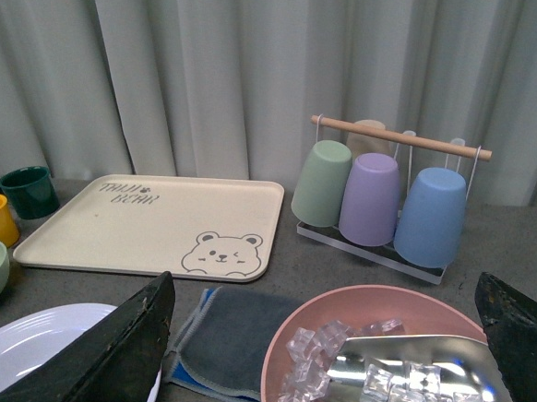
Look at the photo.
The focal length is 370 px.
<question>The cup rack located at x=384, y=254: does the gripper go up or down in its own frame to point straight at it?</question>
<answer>down</answer>
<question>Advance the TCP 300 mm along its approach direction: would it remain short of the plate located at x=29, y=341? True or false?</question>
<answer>false</answer>
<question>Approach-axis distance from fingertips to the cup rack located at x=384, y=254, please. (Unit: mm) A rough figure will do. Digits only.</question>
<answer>336</answer>
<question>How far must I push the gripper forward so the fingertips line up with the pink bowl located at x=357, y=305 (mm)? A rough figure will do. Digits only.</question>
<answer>184</answer>
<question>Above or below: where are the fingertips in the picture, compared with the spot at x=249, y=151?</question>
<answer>below</answer>
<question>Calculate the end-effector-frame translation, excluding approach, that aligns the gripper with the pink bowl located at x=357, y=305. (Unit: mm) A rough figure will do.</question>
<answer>60 right and 201 down</answer>
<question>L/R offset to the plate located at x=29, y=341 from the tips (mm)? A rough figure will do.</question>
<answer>290 left</answer>
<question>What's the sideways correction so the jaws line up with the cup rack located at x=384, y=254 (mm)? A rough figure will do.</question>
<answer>128 right</answer>
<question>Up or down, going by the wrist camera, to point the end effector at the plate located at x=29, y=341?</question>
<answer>down</answer>
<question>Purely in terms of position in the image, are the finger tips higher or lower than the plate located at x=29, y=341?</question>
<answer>higher</answer>
